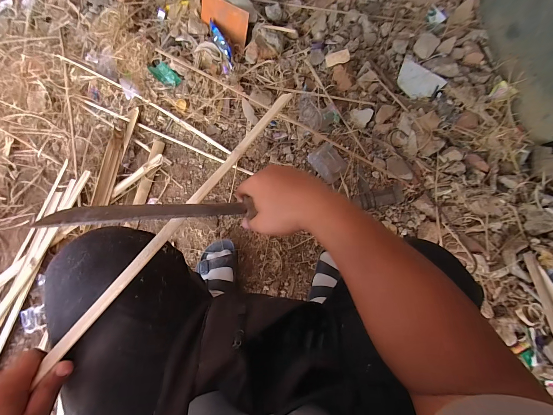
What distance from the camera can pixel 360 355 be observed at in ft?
1.05

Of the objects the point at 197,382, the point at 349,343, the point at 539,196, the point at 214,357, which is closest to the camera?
the point at 197,382

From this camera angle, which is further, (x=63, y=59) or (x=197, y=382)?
(x=63, y=59)

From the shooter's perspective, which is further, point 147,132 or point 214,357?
point 147,132

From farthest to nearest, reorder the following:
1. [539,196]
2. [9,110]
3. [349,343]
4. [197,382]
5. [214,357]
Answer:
[9,110] → [539,196] → [349,343] → [214,357] → [197,382]

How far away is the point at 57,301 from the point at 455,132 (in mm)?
1068

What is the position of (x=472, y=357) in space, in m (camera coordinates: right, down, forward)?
(0.179, 0.137, 0.235)

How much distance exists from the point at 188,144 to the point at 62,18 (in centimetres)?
69.7

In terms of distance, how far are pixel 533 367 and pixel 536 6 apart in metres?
1.10

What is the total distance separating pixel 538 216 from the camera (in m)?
0.75

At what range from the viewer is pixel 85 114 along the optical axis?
2.919 ft

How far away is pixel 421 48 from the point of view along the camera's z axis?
0.97 metres

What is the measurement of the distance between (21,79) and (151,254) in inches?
40.70

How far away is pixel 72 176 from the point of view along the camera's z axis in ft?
2.80

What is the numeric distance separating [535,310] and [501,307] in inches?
2.94

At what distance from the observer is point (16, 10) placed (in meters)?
0.99

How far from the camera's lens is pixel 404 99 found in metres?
0.91

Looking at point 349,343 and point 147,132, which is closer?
point 349,343

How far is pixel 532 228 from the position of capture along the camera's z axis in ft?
2.40

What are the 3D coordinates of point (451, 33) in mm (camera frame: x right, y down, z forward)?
(667, -664, 988)

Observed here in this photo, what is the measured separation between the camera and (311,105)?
864mm

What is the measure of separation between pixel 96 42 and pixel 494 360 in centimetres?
129.8

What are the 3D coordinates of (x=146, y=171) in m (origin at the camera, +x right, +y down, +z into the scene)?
(-0.411, -0.113, 0.817)
